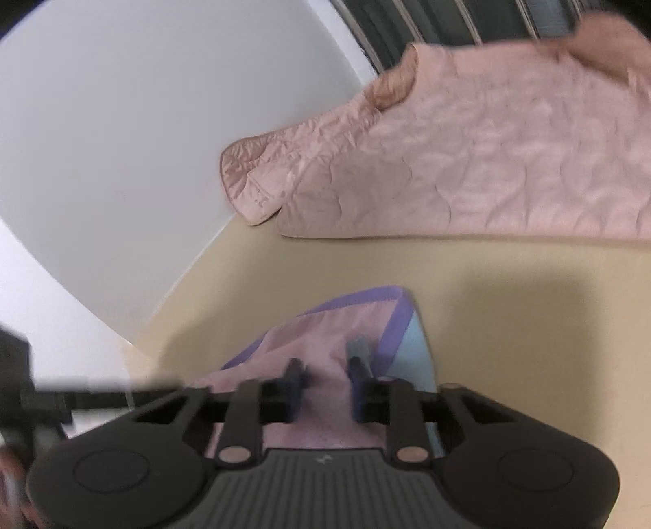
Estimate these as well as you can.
Input: Depth estimate for the pink quilted blanket at x=488, y=155, please. Answer in mm.
Output: 240
Input: Find the depth of pixel x=125, y=182. Answer in mm.
Output: 393
Input: Of the white wall at x=122, y=122 and pixel x=398, y=81, which is a longer way from the camera?
Output: pixel x=398, y=81
Input: what is distance of pixel x=560, y=381 to the camera
Answer in mm.
Output: 110
Input: What margin of depth does pixel x=96, y=317 have over pixel x=536, y=414, in mm?
Output: 292
Input: If I'm looking through this camera, how far away is pixel x=315, y=88, in mm?
Output: 636
Input: What's the distance to pixel x=427, y=86 from the camera position, in mm?
Output: 469
Input: How far is the white wall at x=122, y=122 to the pink quilted blanket at x=488, y=155, in mm?
Output: 533
